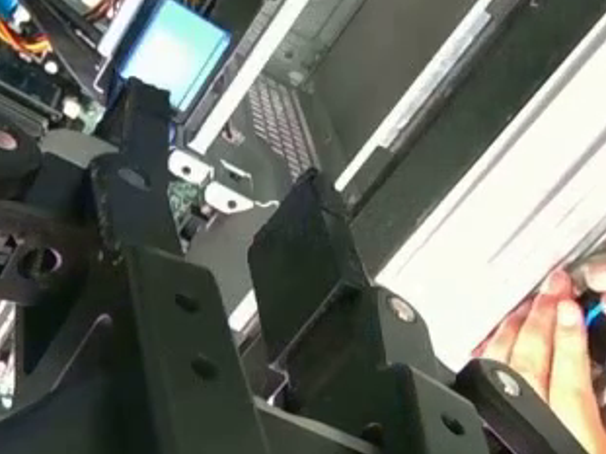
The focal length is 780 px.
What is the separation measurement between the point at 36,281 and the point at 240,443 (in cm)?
4.6

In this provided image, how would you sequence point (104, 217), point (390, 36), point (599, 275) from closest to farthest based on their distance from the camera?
point (104, 217), point (390, 36), point (599, 275)

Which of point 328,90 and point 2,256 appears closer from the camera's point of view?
point 2,256

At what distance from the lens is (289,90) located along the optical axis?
366 mm

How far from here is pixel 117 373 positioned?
0.08 meters

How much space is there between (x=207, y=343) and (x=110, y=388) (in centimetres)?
1.1

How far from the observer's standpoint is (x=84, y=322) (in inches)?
3.72

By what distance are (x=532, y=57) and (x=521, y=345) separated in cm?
28.0

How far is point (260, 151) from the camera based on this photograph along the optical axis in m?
0.27

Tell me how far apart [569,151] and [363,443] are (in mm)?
369

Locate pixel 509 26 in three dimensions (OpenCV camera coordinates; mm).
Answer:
(52, -51, 208)

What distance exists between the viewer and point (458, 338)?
48.8cm

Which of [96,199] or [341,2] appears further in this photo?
[341,2]

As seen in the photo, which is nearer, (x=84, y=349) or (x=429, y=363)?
(x=84, y=349)

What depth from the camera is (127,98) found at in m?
0.14

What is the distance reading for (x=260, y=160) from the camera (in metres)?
0.26

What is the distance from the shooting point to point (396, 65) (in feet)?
0.95

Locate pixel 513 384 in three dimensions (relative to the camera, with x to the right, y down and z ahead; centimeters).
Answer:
(3.1, 2.4, 12.2)

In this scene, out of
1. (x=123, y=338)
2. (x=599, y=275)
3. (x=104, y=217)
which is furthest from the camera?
(x=599, y=275)

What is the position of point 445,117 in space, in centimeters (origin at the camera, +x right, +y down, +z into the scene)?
(3.7, -3.0, 21.8)

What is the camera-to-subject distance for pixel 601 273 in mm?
447

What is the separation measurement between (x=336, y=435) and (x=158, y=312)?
2.6 centimetres
